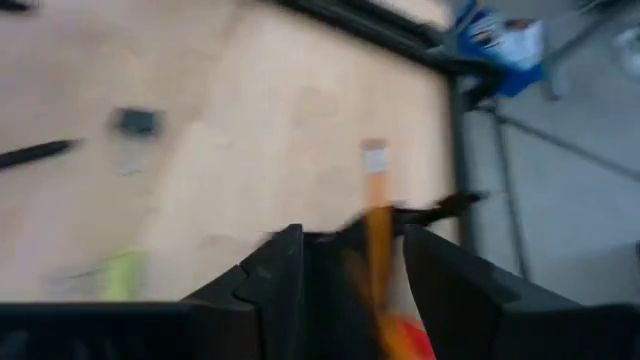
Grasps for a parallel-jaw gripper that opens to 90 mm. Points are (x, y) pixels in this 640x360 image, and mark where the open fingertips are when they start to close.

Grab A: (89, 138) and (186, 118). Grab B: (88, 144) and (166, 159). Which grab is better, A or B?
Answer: A

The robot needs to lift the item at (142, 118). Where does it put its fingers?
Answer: [[136, 148], [141, 107]]

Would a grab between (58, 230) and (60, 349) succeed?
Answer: No

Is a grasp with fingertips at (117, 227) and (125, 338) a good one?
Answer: Yes

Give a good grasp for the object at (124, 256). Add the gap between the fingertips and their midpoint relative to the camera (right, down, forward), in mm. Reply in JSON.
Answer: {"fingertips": [[88, 279], [153, 278]], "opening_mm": 40, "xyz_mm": [-141, 68, 226]}

